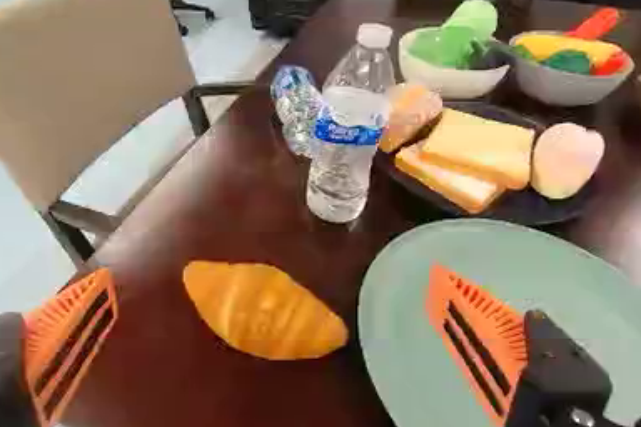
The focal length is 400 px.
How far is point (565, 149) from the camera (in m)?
0.434
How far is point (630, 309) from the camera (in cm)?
33.3
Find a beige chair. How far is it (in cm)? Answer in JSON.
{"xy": [64, 54], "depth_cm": 68.4}
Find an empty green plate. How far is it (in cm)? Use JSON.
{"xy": [439, 387], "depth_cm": 29.3}
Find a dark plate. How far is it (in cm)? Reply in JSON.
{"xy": [535, 207], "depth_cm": 43.3}
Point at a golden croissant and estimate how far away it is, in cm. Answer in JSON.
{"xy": [264, 311], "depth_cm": 30.0}
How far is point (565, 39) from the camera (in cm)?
60.8
